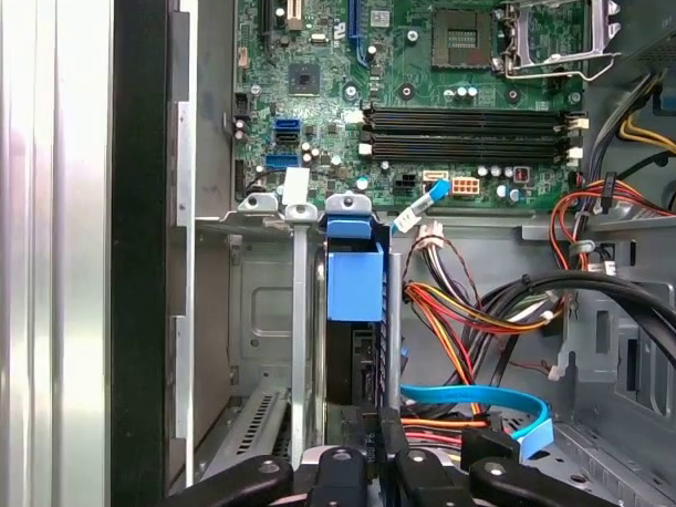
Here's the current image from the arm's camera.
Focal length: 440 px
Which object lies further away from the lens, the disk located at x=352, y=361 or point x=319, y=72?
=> Looks like point x=319, y=72.
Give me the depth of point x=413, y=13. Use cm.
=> Approximately 30.6 cm.
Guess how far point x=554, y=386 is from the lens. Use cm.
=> It's 32.1 cm away.
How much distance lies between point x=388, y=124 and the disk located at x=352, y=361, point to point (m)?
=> Looks like 0.185 m.
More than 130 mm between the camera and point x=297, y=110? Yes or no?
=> Yes
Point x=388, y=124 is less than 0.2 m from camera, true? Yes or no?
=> No
